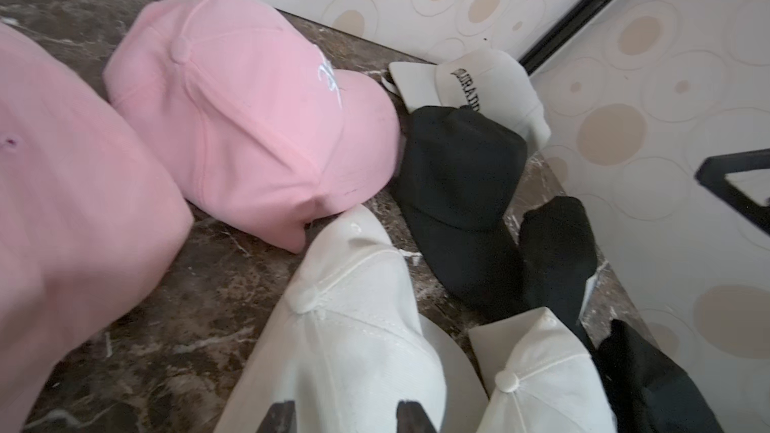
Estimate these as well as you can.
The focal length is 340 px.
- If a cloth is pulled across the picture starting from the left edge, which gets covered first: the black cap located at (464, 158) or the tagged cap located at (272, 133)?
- the tagged cap
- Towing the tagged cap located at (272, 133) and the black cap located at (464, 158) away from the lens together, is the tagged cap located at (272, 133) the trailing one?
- yes
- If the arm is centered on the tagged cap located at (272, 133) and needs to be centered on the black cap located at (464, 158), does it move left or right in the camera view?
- right
